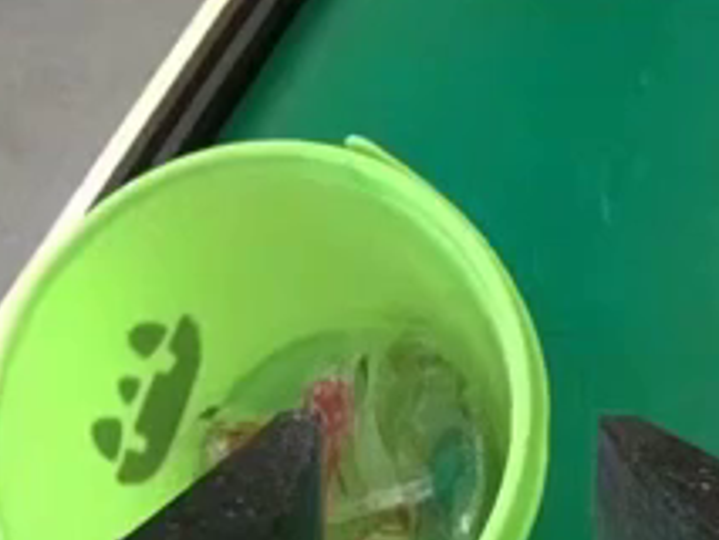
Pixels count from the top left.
pixel [291, 251]/pixel [237, 470] closer to camera = Pixel [237, 470].
larger camera distance pixel [629, 450] or pixel [460, 18] = Pixel [460, 18].
distance from camera to pixel [119, 75] = 1490 mm.
estimated depth of pixel [467, 410] = 357 mm.
